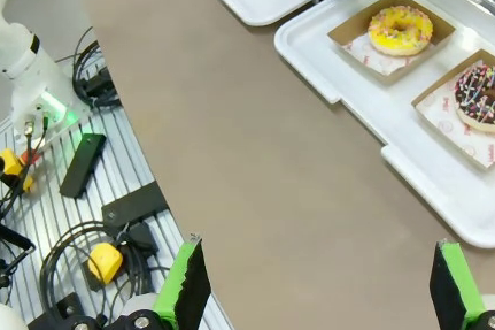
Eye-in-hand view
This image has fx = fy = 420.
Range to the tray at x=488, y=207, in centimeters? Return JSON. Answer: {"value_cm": 43.5}
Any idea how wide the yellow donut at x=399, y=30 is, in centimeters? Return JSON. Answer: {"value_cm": 9.3}
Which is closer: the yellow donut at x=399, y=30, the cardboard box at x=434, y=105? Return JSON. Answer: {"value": "cardboard box"}
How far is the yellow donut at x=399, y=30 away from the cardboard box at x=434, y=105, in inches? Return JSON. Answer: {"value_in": 5.6}
